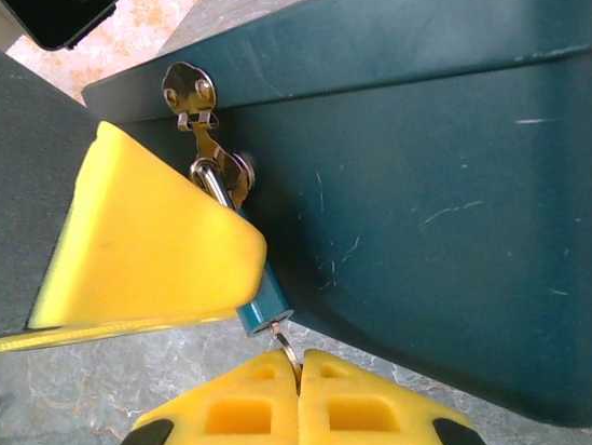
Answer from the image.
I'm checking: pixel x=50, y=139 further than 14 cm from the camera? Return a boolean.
False
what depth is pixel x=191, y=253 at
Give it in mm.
76 mm.
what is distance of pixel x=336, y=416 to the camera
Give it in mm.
72 mm.
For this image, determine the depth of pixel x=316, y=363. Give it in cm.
8 cm.
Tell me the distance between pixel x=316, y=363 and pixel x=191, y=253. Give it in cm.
3 cm.
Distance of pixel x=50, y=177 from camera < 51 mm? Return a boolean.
False
